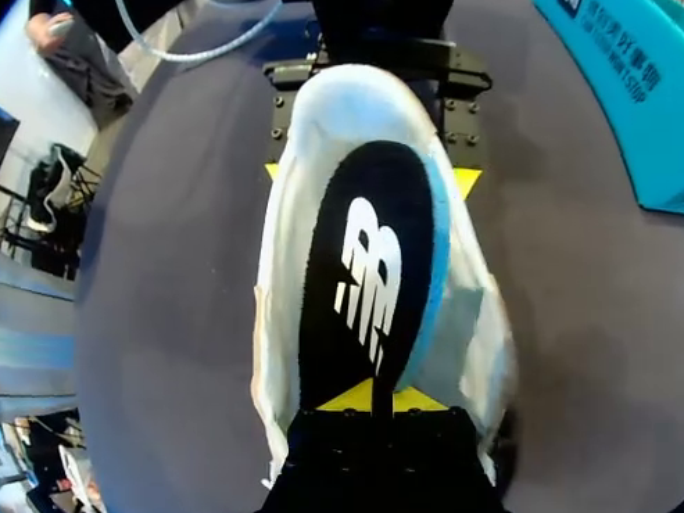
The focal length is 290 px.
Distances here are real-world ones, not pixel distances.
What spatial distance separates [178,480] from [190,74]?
49.0cm

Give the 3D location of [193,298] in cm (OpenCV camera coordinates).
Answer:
(-12.3, 3.2, 21.7)

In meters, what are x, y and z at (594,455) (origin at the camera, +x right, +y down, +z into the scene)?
(0.178, 0.146, 0.113)

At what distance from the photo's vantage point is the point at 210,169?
9.80 inches

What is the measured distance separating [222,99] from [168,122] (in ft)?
0.289

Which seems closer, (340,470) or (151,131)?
(340,470)

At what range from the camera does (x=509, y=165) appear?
0.186 meters

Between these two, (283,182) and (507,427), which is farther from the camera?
(507,427)

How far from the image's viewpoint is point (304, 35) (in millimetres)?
282

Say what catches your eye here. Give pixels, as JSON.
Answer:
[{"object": "insole", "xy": [373, 266]}]

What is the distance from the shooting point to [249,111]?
25.9cm

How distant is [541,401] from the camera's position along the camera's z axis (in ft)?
0.459

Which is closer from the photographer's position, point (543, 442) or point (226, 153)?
point (543, 442)

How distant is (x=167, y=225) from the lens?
246mm

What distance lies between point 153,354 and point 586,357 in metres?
0.349

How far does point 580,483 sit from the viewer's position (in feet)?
0.358

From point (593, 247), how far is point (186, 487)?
15.75 inches

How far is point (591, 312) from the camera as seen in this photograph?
0.145m
